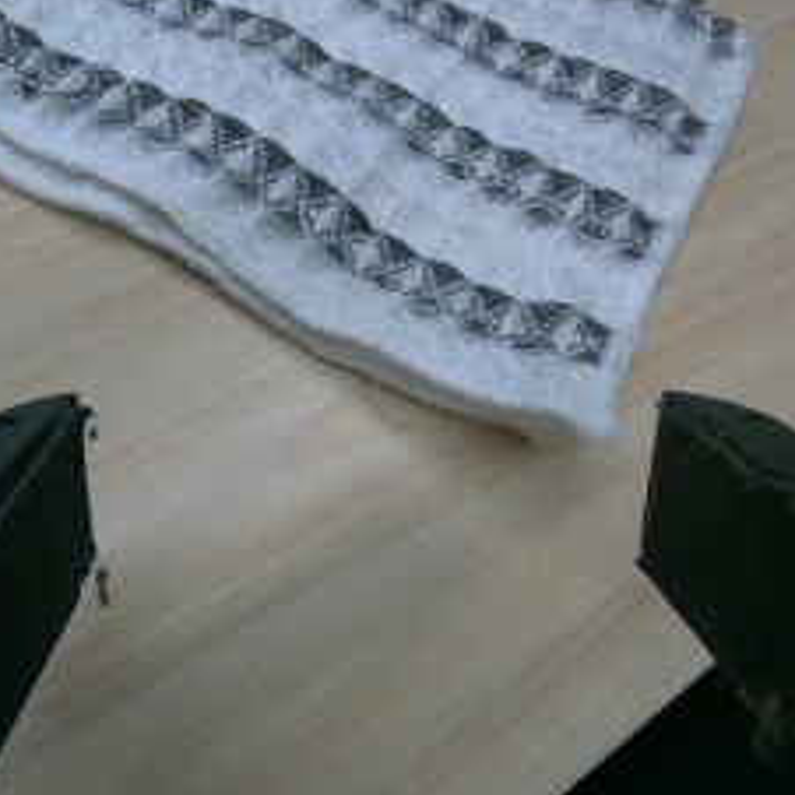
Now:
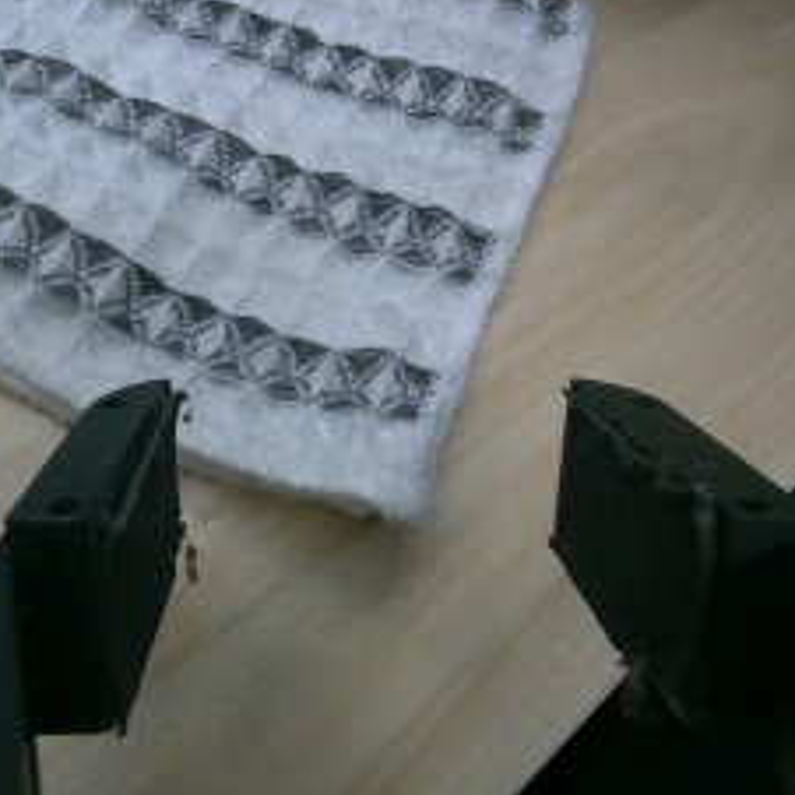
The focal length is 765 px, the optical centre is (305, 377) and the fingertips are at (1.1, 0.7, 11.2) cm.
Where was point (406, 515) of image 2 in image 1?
[598, 438]
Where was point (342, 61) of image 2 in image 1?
[528, 56]
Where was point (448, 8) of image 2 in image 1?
[627, 20]
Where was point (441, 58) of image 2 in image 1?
[618, 63]
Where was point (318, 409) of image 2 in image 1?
[508, 347]
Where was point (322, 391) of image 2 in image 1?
[510, 333]
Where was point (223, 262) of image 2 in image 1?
[421, 213]
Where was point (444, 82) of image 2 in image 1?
[621, 85]
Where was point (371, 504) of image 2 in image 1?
[568, 424]
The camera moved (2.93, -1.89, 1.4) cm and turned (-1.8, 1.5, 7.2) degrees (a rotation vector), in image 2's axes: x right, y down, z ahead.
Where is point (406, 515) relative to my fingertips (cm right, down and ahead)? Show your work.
Match in image 1: (598, 438)
Lens distortion: small
With the camera's turn undone = (598, 438) rotated by (1.8, -1.5, -7.2) degrees = (579, 378)
Parallax in x = 579 - 406 = 173 px
Pixels from centre = 579 - 305 = 274 px
Depth = (focal length * move right - pixels from centre * move ahead) / parallax = (765 * 2.93 - 274 * 1.4) / 173 = (2241.45 - 383.6) / 173 = 1857.85 / 173 = 10.7 cm
Right of the camera = (x - centre x) * depth / focal length = (406 - 305) * 10.7 / 765 = 1.4 cm
Down from the camera = (y - centre y) * depth / focal length = (515 - 377) * 10.7 / 765 = 1.9 cm
Offset = (right, down, depth) - fingertips = (1.4, 1.9, 10.7) - (1.1, 0.7, 11.2) = (0.3, 1.2, -0.5) cm
Between the fingers? maybe
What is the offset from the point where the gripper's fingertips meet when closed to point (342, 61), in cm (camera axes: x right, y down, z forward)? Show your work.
Match in image 1: (528, 56)
Lens distortion: small
With the camera's turn undone = (528, 56) rotated by (1.8, -1.5, -7.2) degrees = (466, 5)
Parallax in x = 466 - 342 = 124 px
Pixels from centre = 466 - 305 = 161 px
Depth = (focal length * move right - pixels from centre * move ahead) / parallax = (765 * 2.93 - 161 * 1.4) / 124 = (2241.45 - 225.4) / 124 = 2016.05 / 124 = 16.3 cm
Right of the camera = (x - centre x) * depth / focal length = (342 - 305) * 16.3 / 765 = 0.8 cm
Down from the camera = (y - centre y) * depth / focal length = (61 - 377) * 16.3 / 765 = -6.7 cm
Offset = (right, down, depth) - fingertips = (0.8, -6.7, 16.3) - (1.1, 0.7, 11.2) = (-0.3, -7.4, 5.1) cm
Between the fingers? no
